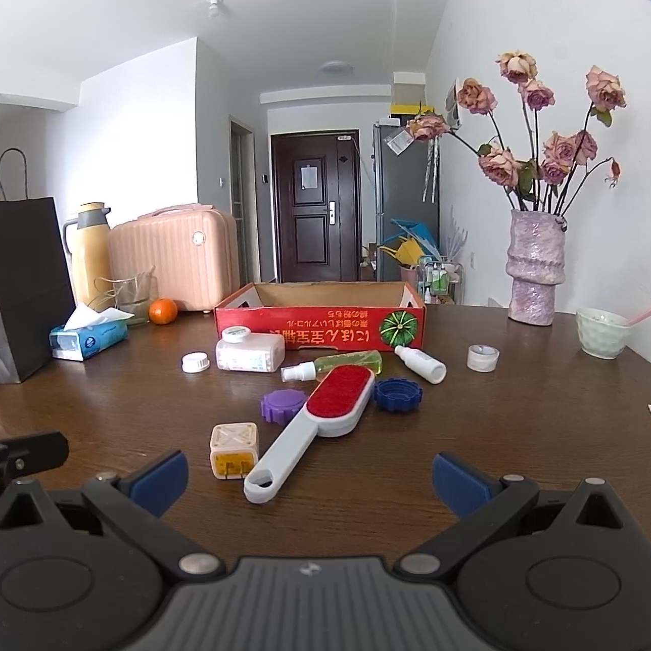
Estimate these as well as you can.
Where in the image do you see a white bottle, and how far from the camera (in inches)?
x=420, y=363, 18.7 in
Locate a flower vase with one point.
x=536, y=268
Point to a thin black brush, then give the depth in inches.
The camera can't see the thin black brush from here.
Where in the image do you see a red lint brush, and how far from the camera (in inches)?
x=316, y=422, 13.9 in
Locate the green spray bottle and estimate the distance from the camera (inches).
x=332, y=361, 18.6 in
